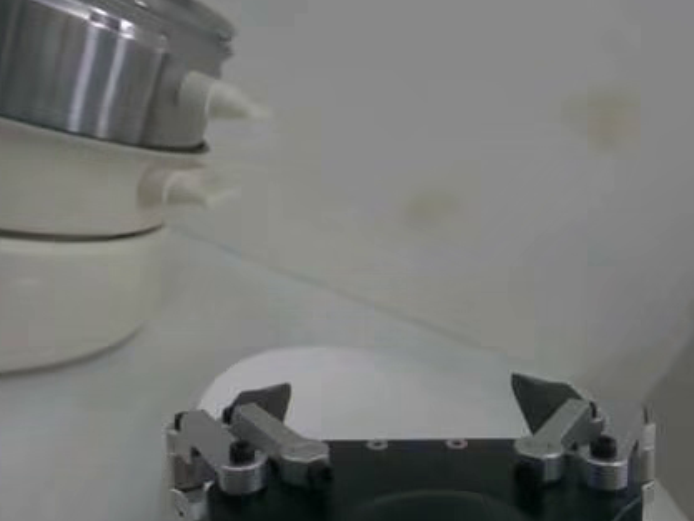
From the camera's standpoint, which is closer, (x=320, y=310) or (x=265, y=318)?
(x=265, y=318)

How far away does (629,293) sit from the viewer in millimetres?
689

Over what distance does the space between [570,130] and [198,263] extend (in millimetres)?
467

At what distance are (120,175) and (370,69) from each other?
41.6 centimetres

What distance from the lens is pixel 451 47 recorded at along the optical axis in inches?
25.42

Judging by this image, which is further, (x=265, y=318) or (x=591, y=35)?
(x=591, y=35)

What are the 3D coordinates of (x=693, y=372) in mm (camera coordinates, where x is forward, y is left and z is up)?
(707, -466, -150)

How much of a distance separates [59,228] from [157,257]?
3.57 inches

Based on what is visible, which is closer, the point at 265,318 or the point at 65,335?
the point at 65,335

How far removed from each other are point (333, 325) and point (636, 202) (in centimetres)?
41.2

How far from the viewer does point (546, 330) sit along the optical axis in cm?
70.2

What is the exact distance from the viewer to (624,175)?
66.2 centimetres

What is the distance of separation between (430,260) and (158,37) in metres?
0.451

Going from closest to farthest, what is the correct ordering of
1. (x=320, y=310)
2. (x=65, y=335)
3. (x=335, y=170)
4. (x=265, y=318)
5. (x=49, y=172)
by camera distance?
(x=49, y=172) → (x=65, y=335) → (x=265, y=318) → (x=320, y=310) → (x=335, y=170)

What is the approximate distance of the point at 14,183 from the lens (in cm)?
28.0

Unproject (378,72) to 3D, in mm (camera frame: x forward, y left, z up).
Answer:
(656, -39, 225)

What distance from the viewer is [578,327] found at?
0.701 meters

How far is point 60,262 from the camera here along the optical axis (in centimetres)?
31.5

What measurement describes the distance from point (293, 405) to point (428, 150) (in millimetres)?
389

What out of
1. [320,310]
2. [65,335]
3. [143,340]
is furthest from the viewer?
[320,310]

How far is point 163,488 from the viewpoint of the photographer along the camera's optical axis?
0.289 metres

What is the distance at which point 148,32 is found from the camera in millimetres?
306

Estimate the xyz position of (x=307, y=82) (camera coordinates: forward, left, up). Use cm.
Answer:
(66.5, 4.7, 21.4)
